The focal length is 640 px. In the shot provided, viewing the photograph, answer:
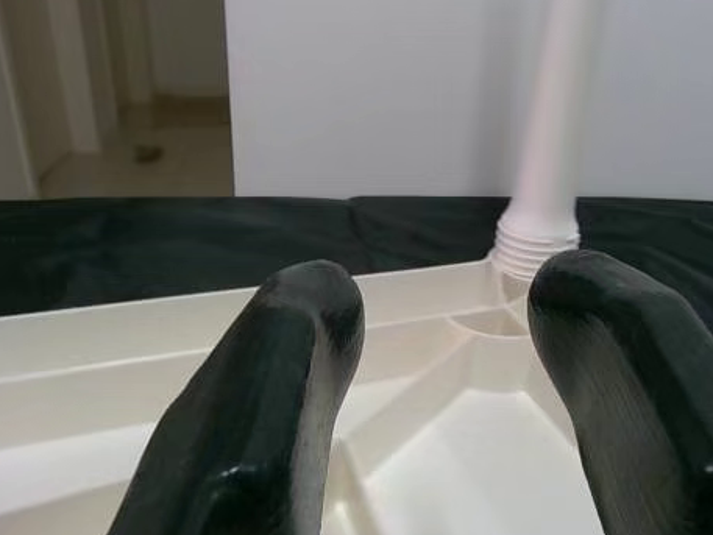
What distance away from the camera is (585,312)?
7.8 centimetres

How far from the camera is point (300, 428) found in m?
0.07

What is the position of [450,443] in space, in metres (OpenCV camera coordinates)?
(0.043, 0.080, 0.290)

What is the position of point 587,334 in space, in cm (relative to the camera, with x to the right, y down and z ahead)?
(2.9, 0.8, 7.8)

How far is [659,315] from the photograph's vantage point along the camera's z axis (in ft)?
0.23

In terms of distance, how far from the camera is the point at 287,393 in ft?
0.21

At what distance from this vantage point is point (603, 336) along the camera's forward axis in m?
0.07

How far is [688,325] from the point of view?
0.07 m

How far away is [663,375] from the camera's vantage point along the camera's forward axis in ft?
0.21

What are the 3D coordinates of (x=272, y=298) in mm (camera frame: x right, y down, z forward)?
(-10, 4, 80)

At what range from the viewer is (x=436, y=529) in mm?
245

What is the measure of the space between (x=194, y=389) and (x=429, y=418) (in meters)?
0.24

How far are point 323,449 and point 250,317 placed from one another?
0.066 ft

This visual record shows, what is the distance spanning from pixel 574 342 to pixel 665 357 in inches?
0.72

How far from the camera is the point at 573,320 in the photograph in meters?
0.08
